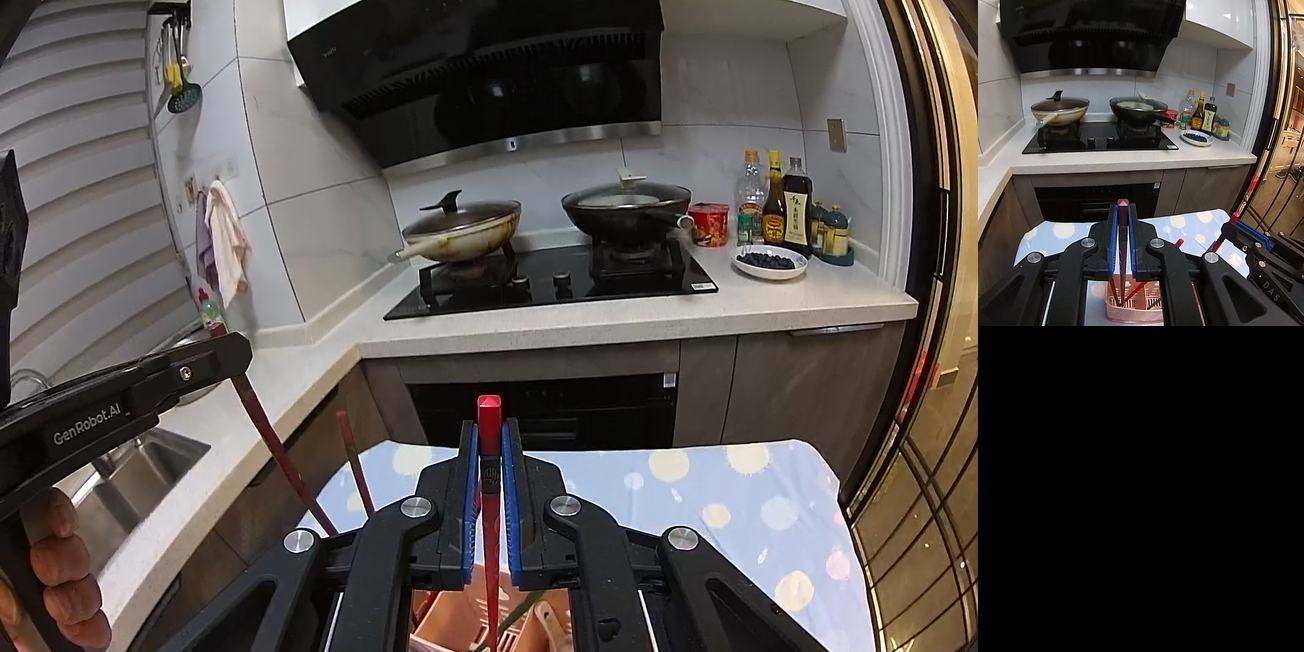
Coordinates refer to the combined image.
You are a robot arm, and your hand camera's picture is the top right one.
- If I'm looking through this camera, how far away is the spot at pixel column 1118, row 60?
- 0.93 m
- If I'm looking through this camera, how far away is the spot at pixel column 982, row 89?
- 0.46 m
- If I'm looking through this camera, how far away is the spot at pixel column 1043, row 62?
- 0.80 m
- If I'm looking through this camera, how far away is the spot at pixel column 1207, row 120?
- 1.08 m
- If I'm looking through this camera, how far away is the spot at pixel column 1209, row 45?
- 1.08 m
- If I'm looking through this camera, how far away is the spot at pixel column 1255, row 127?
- 0.92 m
